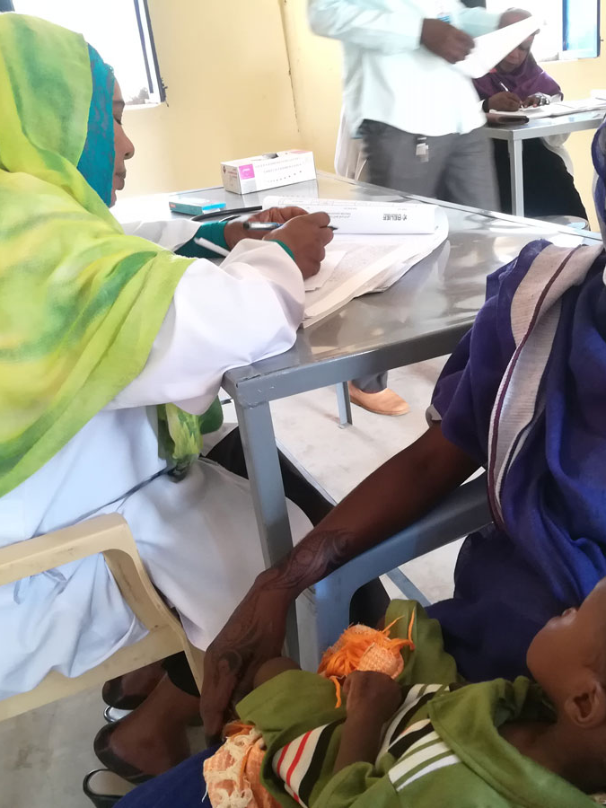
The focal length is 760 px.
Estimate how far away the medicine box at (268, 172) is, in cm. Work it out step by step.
Edges: (222, 180), (314, 162)
Physical size ~ 25.8 cm
Apparent size = sqrt((314 - 222)**2 + (180 - 162)**2) = 94 px
Distance from the camera = focal length * physical size / apparent size = 760 * 25.8 / 94 = 208.6 cm
